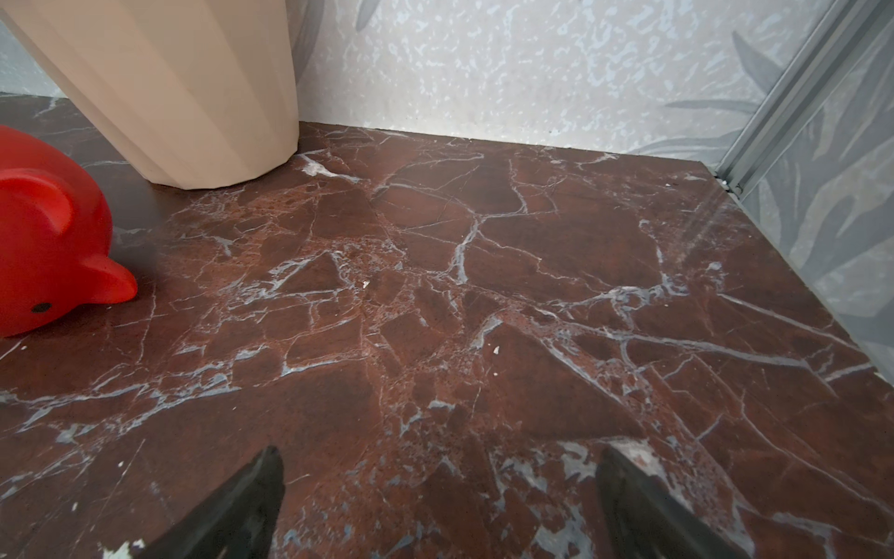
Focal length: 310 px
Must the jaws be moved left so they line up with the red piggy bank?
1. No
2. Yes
2.
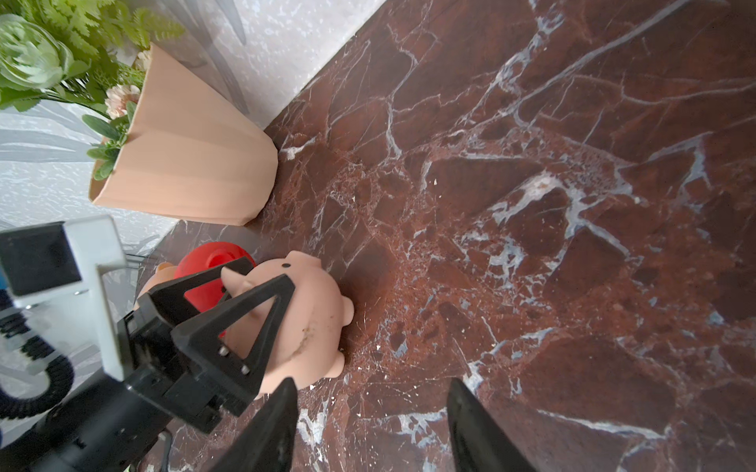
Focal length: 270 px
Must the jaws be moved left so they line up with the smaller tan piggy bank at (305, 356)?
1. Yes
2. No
1.
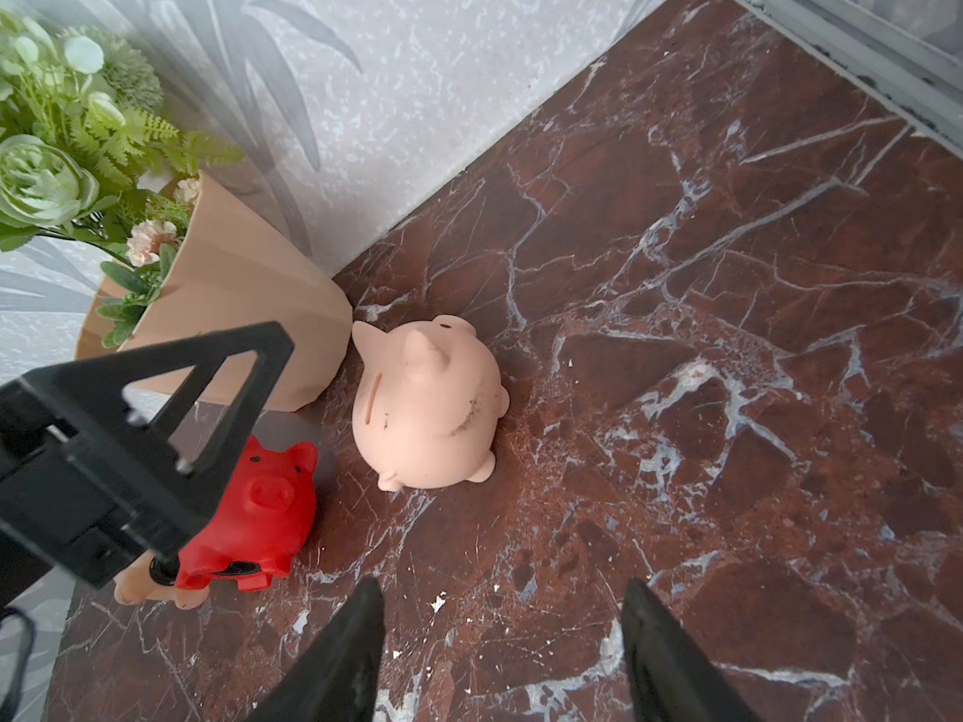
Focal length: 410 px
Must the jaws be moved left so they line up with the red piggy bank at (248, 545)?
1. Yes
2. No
1.
